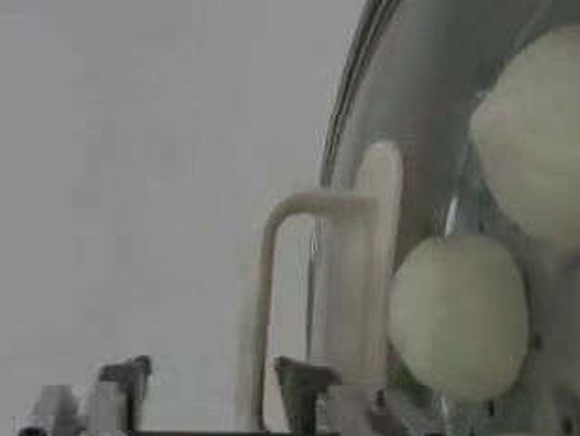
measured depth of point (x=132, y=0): 19.2 in
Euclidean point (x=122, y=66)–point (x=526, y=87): 13.7 in
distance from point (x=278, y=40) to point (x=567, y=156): 13.0 in
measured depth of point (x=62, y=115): 19.0 in
